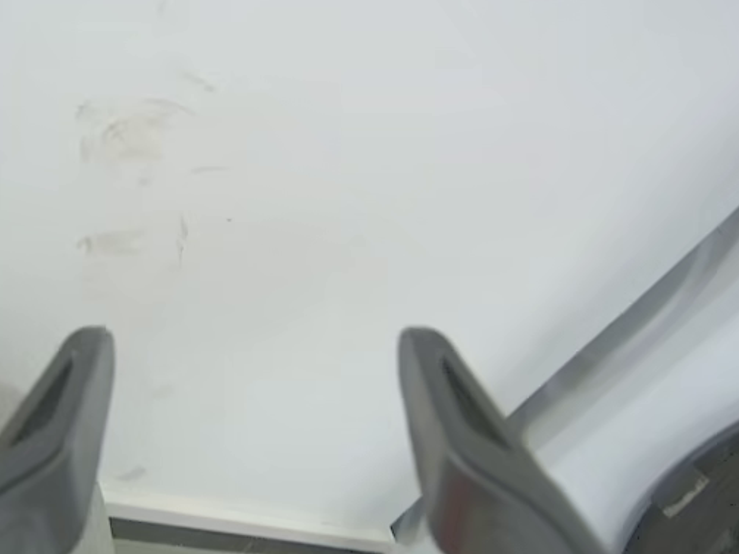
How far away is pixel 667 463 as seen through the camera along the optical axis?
1.978ft

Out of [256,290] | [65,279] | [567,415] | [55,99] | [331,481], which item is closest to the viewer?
[55,99]

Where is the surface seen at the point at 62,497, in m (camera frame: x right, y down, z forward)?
(-0.035, 0.025, 0.077)

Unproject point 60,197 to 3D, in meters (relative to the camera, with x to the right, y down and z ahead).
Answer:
(-0.214, -0.057, 0.474)

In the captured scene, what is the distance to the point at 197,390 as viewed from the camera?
2.010ft

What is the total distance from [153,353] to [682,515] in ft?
1.43

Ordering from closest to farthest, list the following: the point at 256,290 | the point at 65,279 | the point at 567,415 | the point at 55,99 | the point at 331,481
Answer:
the point at 55,99, the point at 65,279, the point at 256,290, the point at 567,415, the point at 331,481

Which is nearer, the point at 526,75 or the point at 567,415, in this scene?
the point at 526,75

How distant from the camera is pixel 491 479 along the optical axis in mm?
79

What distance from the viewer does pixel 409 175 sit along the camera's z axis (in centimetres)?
56.9

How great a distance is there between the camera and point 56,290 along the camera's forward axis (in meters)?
0.51

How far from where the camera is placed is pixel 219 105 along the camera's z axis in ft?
1.58

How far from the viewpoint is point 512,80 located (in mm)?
556

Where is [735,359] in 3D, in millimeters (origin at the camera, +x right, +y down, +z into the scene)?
(261, 60, 568)

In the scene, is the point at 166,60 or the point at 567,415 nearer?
the point at 166,60

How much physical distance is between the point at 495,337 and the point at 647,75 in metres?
0.25

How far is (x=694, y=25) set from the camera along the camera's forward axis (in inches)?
23.06

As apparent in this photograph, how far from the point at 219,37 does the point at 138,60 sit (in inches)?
2.13

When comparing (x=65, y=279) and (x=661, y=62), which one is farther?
(x=661, y=62)

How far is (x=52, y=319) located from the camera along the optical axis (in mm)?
523

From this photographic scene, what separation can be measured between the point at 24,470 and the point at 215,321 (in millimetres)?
515

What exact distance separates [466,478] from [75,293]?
49.5cm

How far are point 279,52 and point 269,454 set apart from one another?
1.268 feet
